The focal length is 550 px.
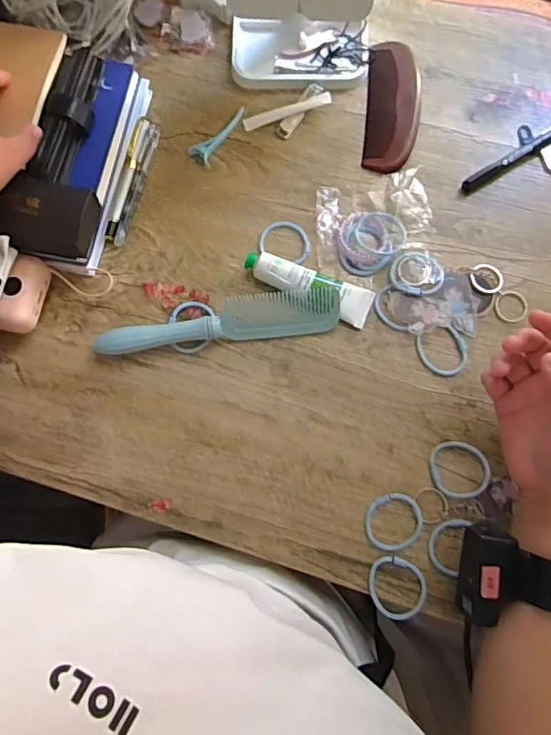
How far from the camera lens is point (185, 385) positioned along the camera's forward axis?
49.4 cm

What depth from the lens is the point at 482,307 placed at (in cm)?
50.8

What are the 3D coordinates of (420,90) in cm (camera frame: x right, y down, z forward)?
(14.7, -28.3, 55.6)

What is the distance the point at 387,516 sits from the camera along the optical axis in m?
0.468

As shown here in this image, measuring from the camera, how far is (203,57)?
1.893ft

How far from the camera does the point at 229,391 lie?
49.4 cm

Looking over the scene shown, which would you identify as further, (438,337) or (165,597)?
(438,337)

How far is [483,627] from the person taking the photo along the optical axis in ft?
1.362

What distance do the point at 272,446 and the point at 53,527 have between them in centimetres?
47.9

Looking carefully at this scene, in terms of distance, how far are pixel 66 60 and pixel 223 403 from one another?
1.138 feet

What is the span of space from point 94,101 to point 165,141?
0.074m

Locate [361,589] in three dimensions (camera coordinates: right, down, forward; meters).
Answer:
(0.071, 0.184, 0.453)

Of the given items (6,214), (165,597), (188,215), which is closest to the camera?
(165,597)

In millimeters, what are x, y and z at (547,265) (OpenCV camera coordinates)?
(259, -97, 518)

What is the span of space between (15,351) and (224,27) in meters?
0.399

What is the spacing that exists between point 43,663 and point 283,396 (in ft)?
0.999

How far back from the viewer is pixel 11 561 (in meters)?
0.259

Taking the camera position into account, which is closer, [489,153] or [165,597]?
[165,597]

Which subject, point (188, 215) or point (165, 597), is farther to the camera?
point (188, 215)

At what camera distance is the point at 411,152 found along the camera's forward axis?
54.2 cm

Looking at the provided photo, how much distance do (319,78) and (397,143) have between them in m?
0.109

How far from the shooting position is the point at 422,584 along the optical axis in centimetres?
44.9

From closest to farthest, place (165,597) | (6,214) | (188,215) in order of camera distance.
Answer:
(165,597) < (6,214) < (188,215)
